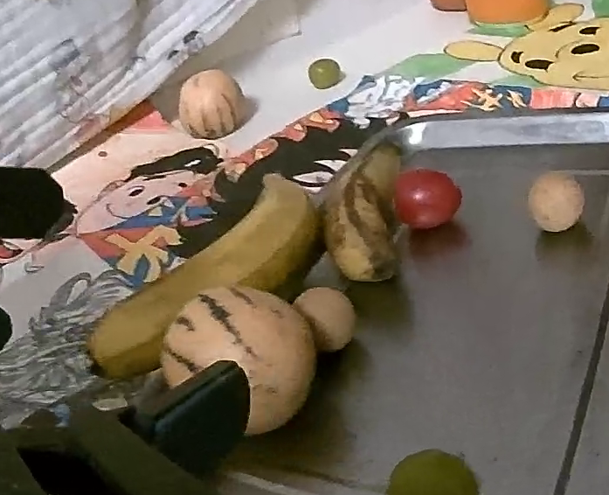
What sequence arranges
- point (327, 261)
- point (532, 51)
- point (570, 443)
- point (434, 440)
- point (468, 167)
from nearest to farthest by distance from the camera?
1. point (570, 443)
2. point (434, 440)
3. point (327, 261)
4. point (468, 167)
5. point (532, 51)

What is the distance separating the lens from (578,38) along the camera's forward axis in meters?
0.491

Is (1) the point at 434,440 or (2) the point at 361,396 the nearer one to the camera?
(1) the point at 434,440

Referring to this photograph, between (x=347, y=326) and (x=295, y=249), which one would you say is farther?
(x=295, y=249)

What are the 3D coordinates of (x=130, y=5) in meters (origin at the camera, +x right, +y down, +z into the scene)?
(-0.139, -0.178, 0.462)

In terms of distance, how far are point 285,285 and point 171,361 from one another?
7.2 centimetres

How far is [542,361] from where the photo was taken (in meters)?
0.221

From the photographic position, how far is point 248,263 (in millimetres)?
262

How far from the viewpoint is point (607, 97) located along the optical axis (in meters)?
0.354

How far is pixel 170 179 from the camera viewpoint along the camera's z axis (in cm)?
44.9

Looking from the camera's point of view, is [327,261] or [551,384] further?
[327,261]

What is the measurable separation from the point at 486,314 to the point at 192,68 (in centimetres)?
37.6

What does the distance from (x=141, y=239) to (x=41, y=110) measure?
0.154m

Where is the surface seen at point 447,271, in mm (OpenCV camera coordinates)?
(63, 11, 282)

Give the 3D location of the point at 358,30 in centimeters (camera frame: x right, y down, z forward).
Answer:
(4.9, -21.6, 62.7)

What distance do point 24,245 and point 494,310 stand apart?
0.323m

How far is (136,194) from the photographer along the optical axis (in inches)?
17.52

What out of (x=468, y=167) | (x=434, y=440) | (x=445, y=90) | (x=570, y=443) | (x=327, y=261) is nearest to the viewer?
(x=570, y=443)

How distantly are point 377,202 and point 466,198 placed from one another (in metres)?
0.053

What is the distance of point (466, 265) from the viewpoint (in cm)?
28.1

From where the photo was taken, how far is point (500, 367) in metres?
0.226

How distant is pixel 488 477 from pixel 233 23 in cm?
43.4

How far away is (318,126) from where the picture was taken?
45.5 centimetres
